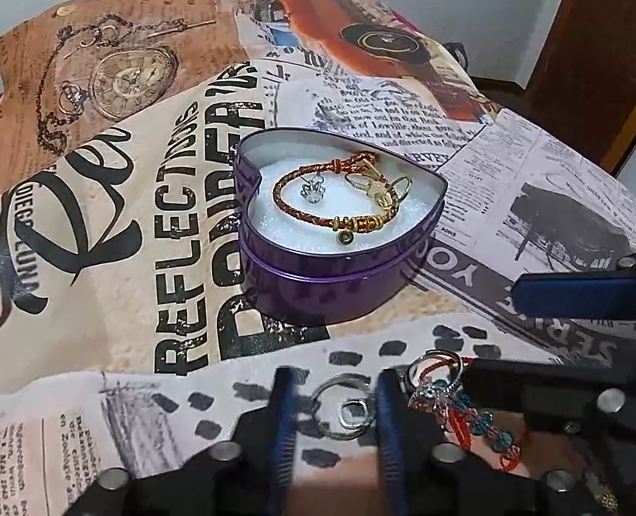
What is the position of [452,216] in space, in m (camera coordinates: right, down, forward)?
(0.075, -0.024, 0.200)

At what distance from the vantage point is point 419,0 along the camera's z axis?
1.342 meters

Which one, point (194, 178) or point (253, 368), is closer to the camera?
point (253, 368)

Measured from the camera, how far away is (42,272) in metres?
0.167

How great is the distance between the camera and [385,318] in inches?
5.76

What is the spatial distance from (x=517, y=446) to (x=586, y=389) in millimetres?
37

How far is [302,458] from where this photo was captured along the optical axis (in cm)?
10.0

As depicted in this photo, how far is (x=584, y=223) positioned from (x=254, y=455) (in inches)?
9.48

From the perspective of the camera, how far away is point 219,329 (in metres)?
0.137

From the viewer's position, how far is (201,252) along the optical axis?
17.4 centimetres

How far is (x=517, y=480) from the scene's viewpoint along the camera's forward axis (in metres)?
0.064

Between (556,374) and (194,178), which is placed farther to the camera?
(194,178)

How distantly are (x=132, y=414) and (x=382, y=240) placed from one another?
0.111 meters

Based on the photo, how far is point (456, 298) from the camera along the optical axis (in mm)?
159

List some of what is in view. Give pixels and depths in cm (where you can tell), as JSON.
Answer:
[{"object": "red cord", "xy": [439, 367]}, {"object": "purple heart-shaped tin", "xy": [338, 266], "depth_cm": 12.6}, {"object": "red-and-teal beaded bracelet", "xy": [485, 422]}, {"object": "silver ring", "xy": [349, 408]}, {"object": "braided brown-and-gold bracelet", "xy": [320, 199]}, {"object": "newspaper-print cloth", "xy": [106, 236], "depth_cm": 18.2}]

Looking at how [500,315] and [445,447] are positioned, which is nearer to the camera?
[445,447]

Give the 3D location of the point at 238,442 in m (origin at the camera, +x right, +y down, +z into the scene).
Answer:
(-0.020, 0.045, 0.083)

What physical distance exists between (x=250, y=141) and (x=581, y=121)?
2057mm
